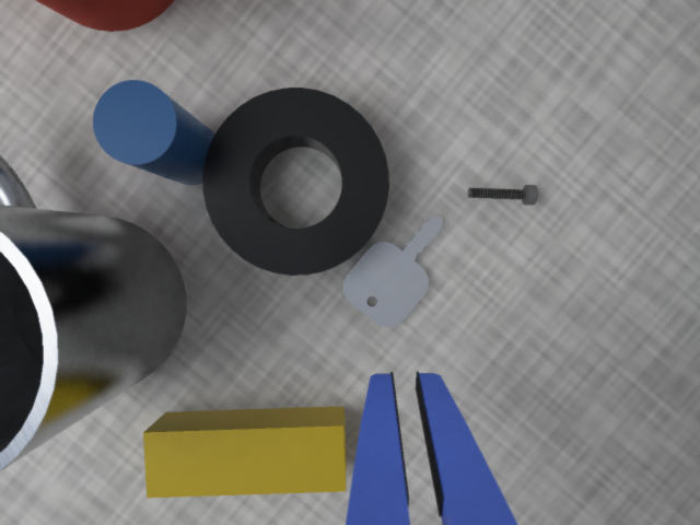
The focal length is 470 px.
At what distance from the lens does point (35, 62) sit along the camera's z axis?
17.9 centimetres

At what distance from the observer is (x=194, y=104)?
0.179m

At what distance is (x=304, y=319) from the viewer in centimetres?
18.2

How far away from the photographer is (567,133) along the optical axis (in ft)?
0.587

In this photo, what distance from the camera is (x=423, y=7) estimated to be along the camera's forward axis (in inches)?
6.99

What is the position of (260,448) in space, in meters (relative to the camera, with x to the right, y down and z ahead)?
(-0.031, 0.065, 0.164)

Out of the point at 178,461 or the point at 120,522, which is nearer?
the point at 178,461

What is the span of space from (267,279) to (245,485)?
74 millimetres

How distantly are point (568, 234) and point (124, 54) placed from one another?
0.184 meters

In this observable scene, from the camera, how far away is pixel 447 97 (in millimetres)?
179

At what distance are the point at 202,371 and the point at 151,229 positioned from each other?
5.9cm

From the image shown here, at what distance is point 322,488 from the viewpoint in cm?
16.4

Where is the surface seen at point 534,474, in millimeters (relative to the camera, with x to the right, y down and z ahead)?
(73, 83, 184)

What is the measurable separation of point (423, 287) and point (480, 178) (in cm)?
4.7

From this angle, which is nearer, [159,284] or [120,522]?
[159,284]

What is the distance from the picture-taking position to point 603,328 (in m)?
0.182

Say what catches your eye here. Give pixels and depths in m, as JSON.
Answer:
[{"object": "key", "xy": [391, 278], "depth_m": 0.178}, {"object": "cylinder", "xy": [151, 131], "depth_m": 0.133}, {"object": "block", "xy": [246, 452], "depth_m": 0.164}, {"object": "bolt", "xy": [523, 194], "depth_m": 0.174}]
